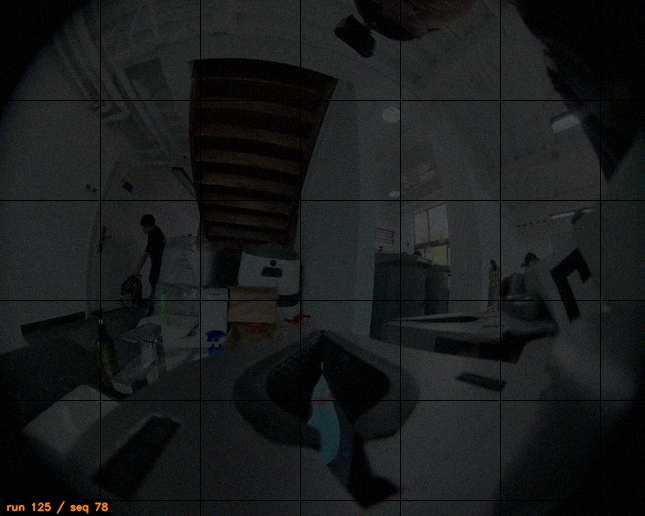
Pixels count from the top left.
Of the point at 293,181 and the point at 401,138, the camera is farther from the point at 401,138.
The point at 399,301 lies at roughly 0.85 metres from the camera.
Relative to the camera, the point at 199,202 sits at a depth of 1.50 metres.
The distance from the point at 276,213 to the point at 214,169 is 0.92 metres.
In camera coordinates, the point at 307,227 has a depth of 1.63 metres.
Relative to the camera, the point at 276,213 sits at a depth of 1.88 metres.
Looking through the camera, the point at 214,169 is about 1.37 metres away.
